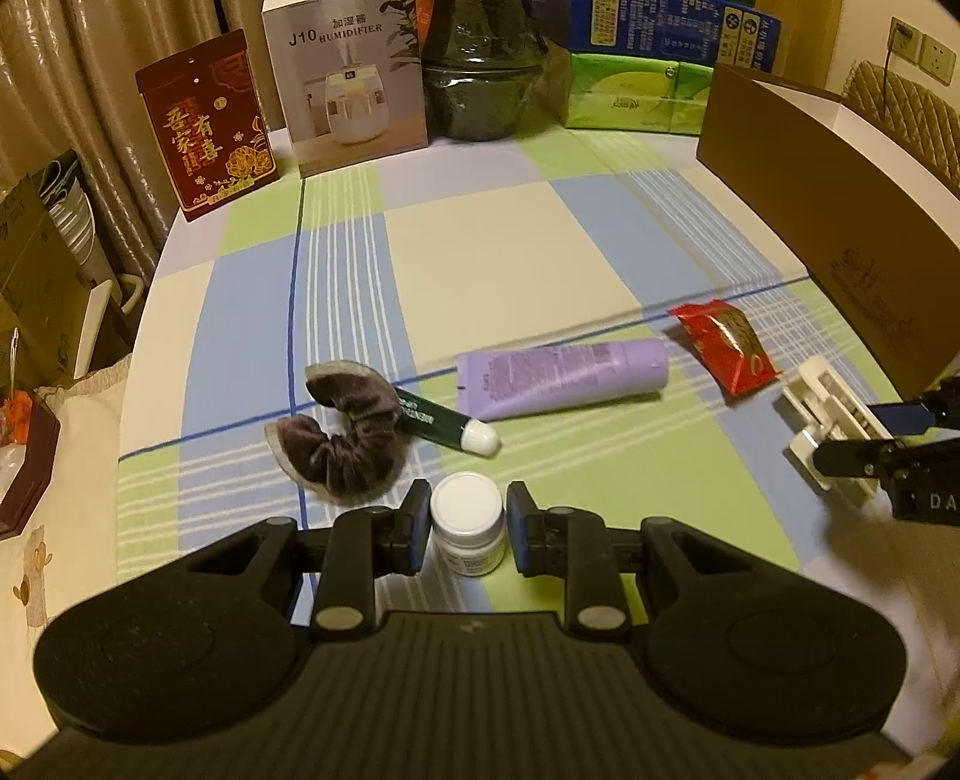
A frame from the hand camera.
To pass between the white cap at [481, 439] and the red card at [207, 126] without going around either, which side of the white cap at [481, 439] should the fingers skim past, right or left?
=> left
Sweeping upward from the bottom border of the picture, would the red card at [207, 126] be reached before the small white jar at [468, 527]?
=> no
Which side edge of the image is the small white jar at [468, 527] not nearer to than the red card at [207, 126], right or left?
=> left
